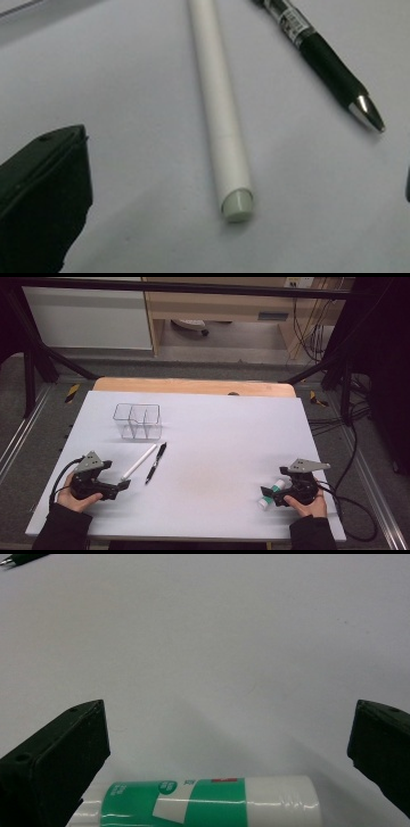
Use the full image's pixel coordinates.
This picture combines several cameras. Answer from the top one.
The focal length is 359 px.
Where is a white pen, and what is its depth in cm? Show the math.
Location: (217, 93)
Opposite edges: (202, 91), (230, 86)
Span in the image = √((230 − 202)² + (91 − 86)²) = 28 px
Real span ≈ 1.2 cm
Distance from the camera = focal length × real span / span in the image = 359 × 1.2 / 28 = 15.4 cm
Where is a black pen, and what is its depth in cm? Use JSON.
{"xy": [303, 35], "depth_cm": 16.9}
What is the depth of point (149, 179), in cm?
13.1
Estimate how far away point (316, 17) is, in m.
0.191
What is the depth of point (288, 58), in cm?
17.1
